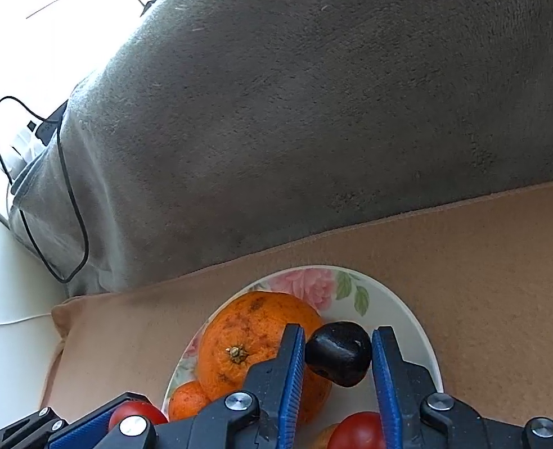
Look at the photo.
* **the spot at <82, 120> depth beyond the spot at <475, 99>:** 72 millimetres
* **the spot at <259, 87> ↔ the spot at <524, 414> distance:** 184 millimetres
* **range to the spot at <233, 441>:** 67 millimetres
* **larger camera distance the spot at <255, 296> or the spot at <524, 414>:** The spot at <255, 296>
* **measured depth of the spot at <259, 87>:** 151 millimetres
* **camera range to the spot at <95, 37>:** 692 millimetres
